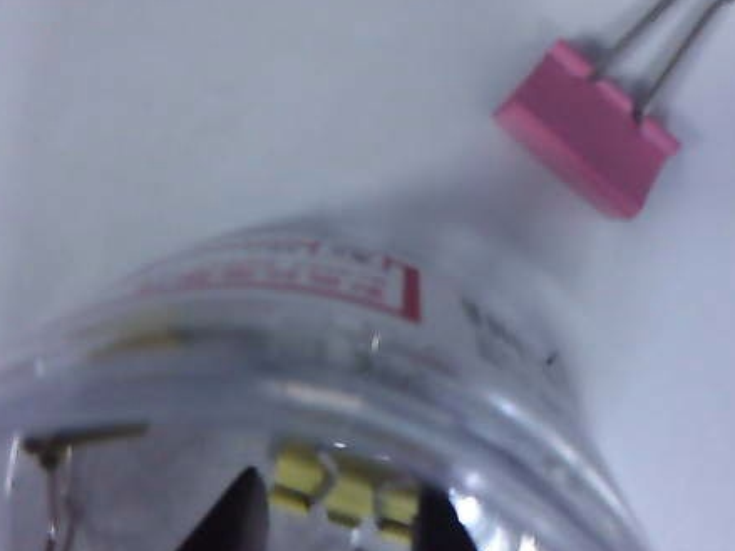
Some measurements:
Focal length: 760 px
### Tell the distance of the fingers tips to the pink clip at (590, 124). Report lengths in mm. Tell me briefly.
Looks like 61 mm.

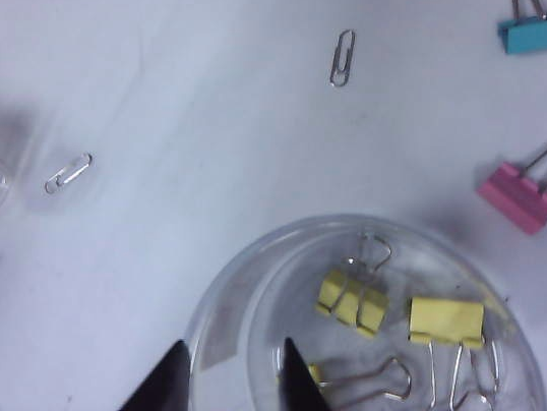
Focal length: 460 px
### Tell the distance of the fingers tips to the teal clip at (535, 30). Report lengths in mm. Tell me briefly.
Looks like 168 mm.

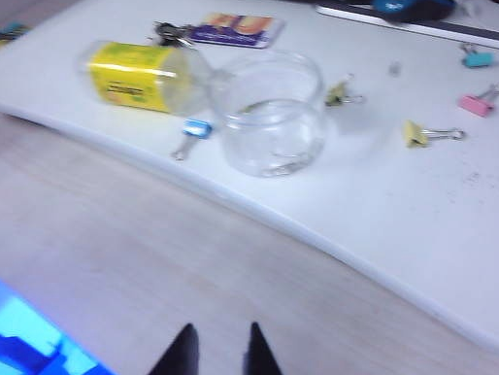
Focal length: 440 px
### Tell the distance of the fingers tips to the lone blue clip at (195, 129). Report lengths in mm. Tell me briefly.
Looks like 347 mm.

